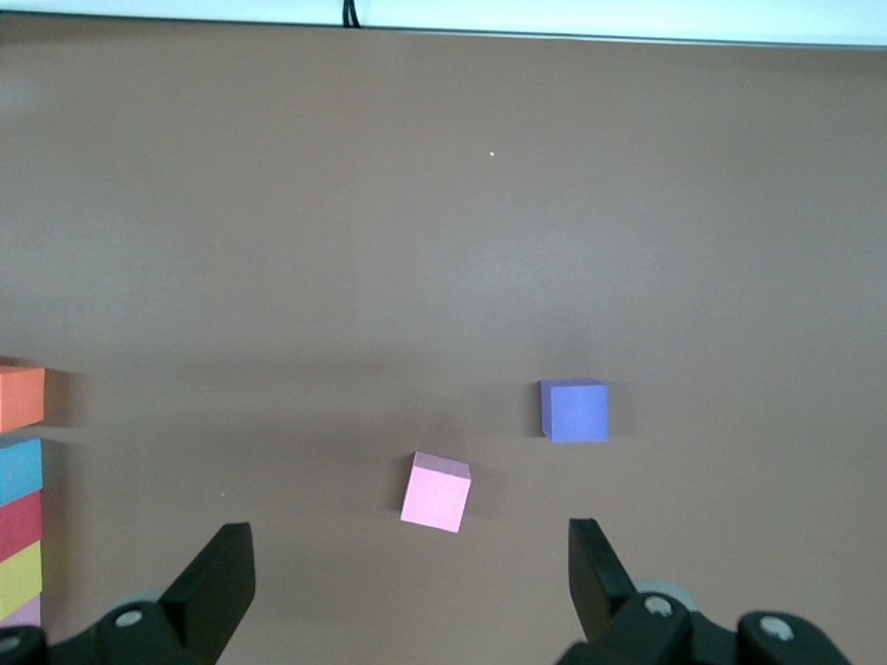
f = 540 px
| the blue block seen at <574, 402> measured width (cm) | 6.7 |
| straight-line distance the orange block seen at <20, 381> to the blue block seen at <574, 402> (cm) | 59.5 |
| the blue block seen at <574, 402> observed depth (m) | 0.561 |
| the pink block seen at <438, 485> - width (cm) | 6.2 |
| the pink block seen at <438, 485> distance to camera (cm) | 56.8 |
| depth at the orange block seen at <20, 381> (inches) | 22.6 |
